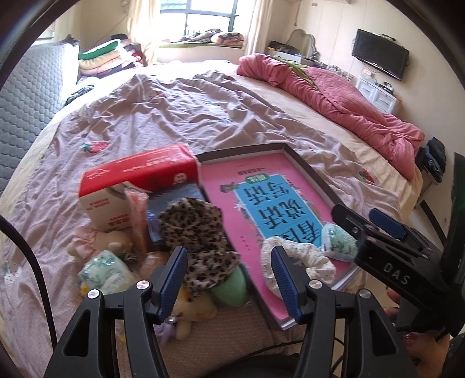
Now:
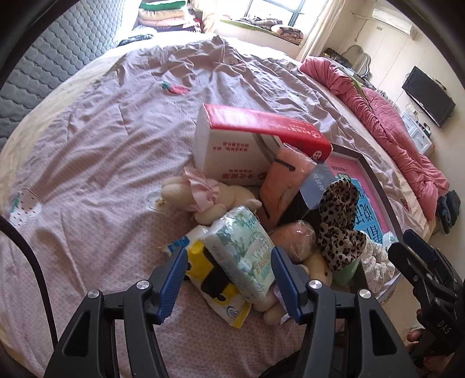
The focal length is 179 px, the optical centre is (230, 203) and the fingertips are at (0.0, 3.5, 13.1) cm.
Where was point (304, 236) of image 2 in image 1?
[155, 266]
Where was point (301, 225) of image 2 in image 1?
[149, 257]
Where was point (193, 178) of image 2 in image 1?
[76, 236]
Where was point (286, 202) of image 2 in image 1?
[142, 238]
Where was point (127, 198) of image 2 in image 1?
[60, 255]
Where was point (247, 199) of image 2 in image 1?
[109, 244]
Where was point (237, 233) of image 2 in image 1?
[94, 272]
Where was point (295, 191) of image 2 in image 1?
[141, 227]
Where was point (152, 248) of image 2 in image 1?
[75, 287]
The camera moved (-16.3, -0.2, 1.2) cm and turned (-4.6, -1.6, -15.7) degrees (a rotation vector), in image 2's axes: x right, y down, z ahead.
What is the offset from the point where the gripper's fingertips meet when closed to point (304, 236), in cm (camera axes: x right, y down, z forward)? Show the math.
Match in image 1: (155, 266)
Lens distortion: too large to triangulate
Depth by eye ≈ 15.3 cm
Right of the camera ≈ 6.8 cm
Down from the camera ≈ 3.1 cm
From the fingertips = (right, down, depth) − fingertips = (6.8, 3.1, 15.3) − (0.0, 3.5, 13.1) = (6.8, -0.4, 2.2) cm
Would closing now pinch that exact spot? no
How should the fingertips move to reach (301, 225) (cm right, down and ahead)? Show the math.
Match in image 1: (149, 257)
Lens distortion: too large to triangulate
Depth by eye ≈ 16.0 cm
Right of the camera ≈ 6.8 cm
Down from the camera ≈ 2.1 cm
From the fingertips = (right, down, depth) − fingertips = (6.8, 2.1, 16.0) − (0.0, 3.5, 13.1) = (6.8, -1.4, 2.9) cm
Would closing now pinch that exact spot? no
